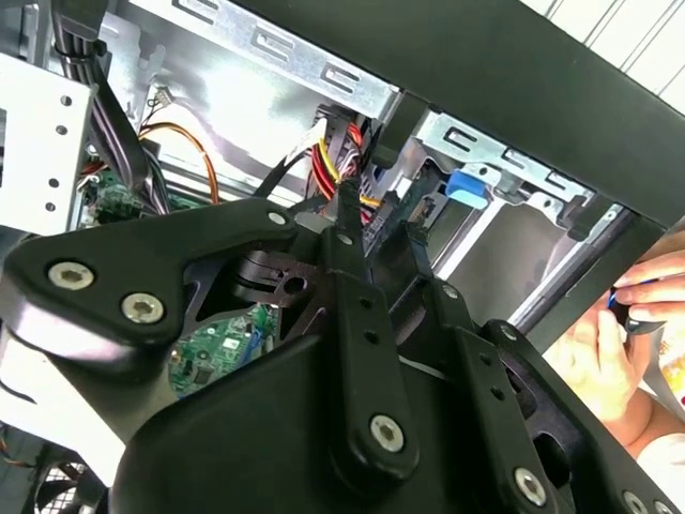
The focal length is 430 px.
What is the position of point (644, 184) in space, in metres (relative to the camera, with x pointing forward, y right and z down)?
(0.160, 0.116, -0.027)

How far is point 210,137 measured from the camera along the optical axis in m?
0.302

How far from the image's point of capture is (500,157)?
0.497 ft

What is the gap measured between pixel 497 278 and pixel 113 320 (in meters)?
0.226

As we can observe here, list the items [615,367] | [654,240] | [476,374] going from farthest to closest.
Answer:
[615,367] > [654,240] > [476,374]

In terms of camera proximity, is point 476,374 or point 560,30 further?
point 560,30

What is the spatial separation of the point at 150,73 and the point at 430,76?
0.526 feet

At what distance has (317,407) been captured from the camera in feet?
0.232

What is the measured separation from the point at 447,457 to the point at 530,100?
0.376 ft

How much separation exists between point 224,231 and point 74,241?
3.0 cm

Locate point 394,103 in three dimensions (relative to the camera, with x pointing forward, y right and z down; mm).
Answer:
(137, 17, -49)

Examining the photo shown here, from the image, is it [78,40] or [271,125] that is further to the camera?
[271,125]

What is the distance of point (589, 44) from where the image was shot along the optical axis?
0.297 meters

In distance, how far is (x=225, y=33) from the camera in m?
0.118

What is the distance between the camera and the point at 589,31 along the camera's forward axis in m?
0.292

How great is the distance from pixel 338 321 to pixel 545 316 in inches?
5.85

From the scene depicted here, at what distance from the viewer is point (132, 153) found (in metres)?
0.178

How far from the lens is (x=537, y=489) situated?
0.216 ft

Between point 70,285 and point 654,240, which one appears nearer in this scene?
point 70,285

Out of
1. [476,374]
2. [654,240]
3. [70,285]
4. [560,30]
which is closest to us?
[70,285]

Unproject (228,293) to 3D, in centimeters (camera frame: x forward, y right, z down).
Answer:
(10.3, -2.7, 0.9)

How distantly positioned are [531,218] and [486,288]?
0.161 ft

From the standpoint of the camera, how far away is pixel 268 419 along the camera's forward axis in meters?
0.065
